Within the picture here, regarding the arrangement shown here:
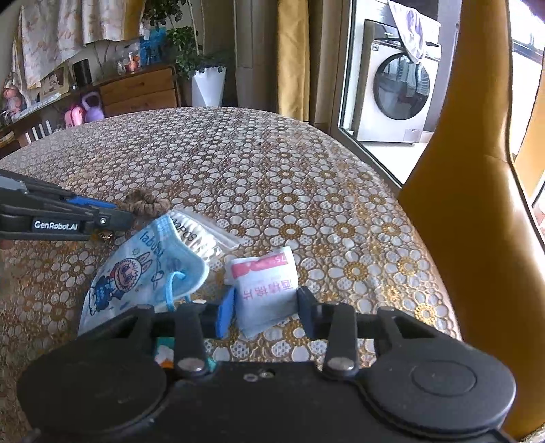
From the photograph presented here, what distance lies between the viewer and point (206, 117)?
1.401 feet

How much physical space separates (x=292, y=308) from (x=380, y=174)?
109.6 cm

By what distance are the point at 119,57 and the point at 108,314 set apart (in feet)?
6.263

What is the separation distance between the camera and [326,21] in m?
0.941

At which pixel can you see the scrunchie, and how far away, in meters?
(146, 204), 0.205 meters

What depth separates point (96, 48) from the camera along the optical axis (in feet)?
3.805

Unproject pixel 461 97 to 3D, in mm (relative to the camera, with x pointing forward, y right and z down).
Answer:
(323, 366, -255)

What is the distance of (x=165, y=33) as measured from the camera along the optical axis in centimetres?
123.9

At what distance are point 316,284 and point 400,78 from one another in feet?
5.324

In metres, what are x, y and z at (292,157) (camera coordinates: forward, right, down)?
(0.309, 0.032, -0.094)

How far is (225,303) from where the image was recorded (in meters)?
0.108

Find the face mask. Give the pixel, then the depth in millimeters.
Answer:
(136, 276), 142 millimeters

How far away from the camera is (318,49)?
1076 millimetres

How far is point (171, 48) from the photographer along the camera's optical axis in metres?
1.291

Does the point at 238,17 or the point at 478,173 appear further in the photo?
the point at 238,17

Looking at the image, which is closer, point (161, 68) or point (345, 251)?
point (345, 251)

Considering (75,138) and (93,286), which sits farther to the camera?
(75,138)

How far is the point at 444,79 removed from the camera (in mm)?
1258

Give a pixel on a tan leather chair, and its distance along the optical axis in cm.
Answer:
(460, 204), 36.4 cm

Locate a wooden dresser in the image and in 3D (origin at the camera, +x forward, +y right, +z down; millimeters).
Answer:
(140, 90), at (1267, -803, -894)

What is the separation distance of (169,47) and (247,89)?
2.182ft
